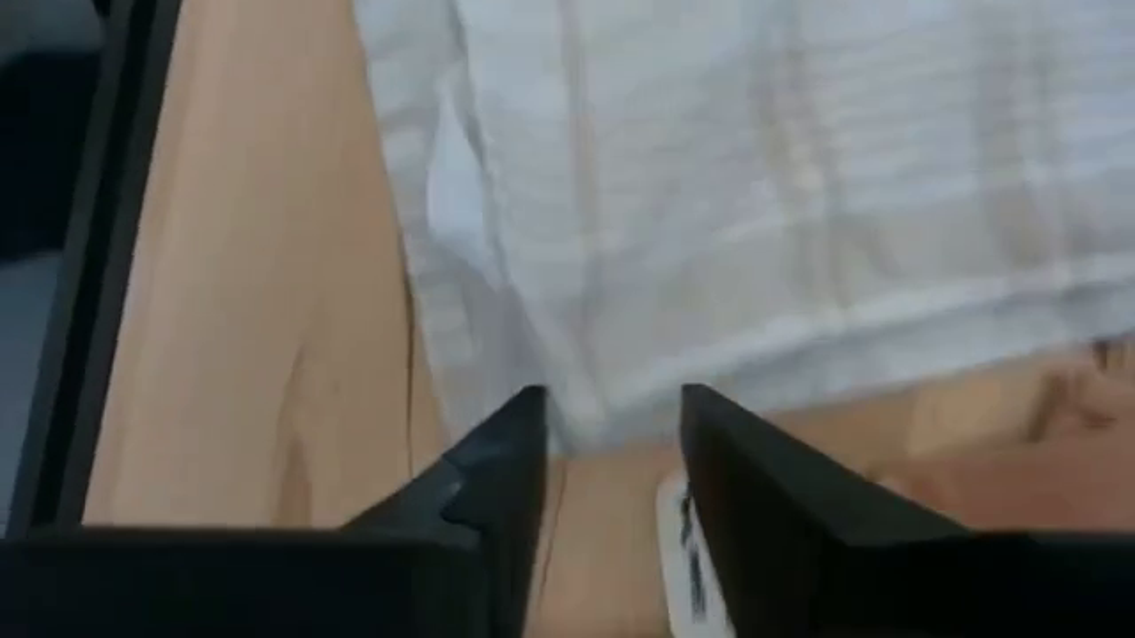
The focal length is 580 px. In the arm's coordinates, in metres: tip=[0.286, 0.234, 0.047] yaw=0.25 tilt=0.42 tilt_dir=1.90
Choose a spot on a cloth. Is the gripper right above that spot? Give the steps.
Cloth: at (782, 195)
Spot straight below the gripper: (609, 398)
Offset right in the picture ≈ 0.048 m
Offset up in the picture ≈ 0.056 m
Picture right, in the arm's axes = (cos(yaw), sin(yaw)) = (cos(0.25), sin(0.25)) = (0.969, 0.247)
Picture up, in the arm's axes = (-sin(yaw), cos(yaw)) = (-0.247, 0.969)
Move = offset right × picture right + offset up × picture up = 0.048 × (0.969, 0.247) + 0.056 × (-0.247, 0.969) = (0.033, 0.066) m
Goal = tip + move = (0.286, 0.234) + (0.033, 0.066) = (0.319, 0.300) m
Length of the move = √(0.033² + 0.066²) = 0.074 m
Lined up (within 0.02 m)? 0.074 ≥ 0.02, so no
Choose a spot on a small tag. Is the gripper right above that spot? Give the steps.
Small tag: at (696, 605)
Spot straight below the gripper: (609, 398)
Offset right in the picture ≈ 0.023 m
Offset up in the picture ≈ -0.056 m
Picture right, in the arm's axes = (cos(yaw), sin(yaw)) = (cos(0.25), sin(0.25)) = (0.969, 0.247)
Picture up, in the arm's axes = (-sin(yaw), cos(yaw)) = (-0.247, 0.969)
Move = offset right × picture right + offset up × picture up = 0.023 × (0.969, 0.247) + (-0.056) × (-0.247, 0.969) = (0.036, -0.049) m
Goal = tip + move = (0.286, 0.234) + (0.036, -0.049) = (0.322, 0.185) m
Length of the move = √(0.036² + (-0.049)²) = 0.061 m
Lined up (within 0.02 m)? 0.061 ≥ 0.02, so no
